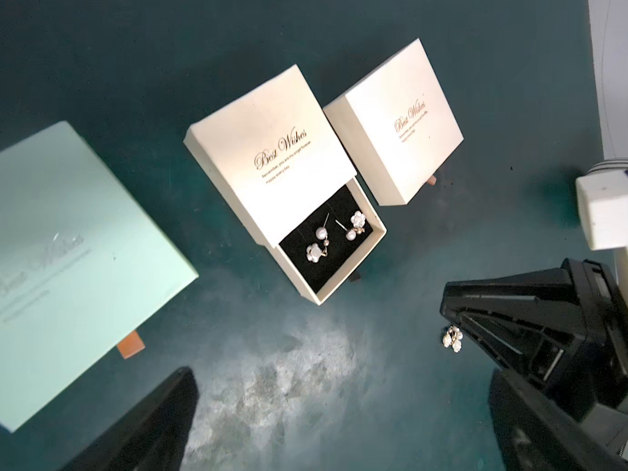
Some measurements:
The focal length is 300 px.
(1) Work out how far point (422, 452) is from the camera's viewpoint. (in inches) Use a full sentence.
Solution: Measured from the camera, point (422, 452) is 11.8 in away.
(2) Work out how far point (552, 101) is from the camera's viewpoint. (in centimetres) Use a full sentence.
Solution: The z-distance from the camera to point (552, 101) is 38.5 cm.
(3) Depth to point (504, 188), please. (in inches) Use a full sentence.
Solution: The depth of point (504, 188) is 13.5 in.
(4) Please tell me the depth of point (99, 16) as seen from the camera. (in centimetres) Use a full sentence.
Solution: The depth of point (99, 16) is 17.8 cm.
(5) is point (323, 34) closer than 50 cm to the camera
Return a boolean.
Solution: true
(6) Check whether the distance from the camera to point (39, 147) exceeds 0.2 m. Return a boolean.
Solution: false
